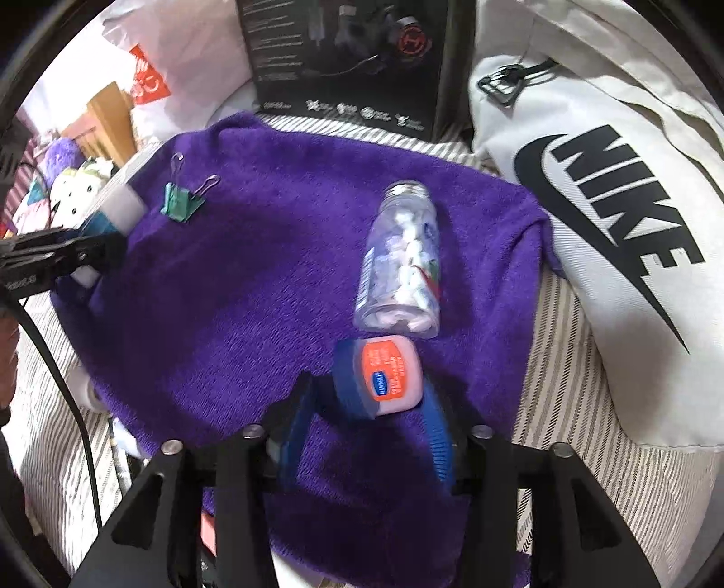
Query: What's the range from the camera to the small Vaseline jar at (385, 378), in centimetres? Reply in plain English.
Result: Along the camera's viewing axis, the small Vaseline jar at (385, 378) is 10.6cm out.
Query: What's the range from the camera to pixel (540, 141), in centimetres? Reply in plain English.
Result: Along the camera's viewing axis, pixel (540, 141) is 11.5cm out.
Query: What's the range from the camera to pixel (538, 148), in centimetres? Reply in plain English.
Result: Along the camera's viewing axis, pixel (538, 148) is 11.7cm out.
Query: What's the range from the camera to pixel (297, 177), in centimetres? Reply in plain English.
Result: Along the camera's viewing axis, pixel (297, 177) is 18.0cm out.
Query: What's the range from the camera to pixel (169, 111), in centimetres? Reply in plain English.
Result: Along the camera's viewing axis, pixel (169, 111) is 19.5cm out.
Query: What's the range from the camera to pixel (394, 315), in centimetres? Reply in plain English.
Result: Along the camera's viewing axis, pixel (394, 315) is 11.5cm out.
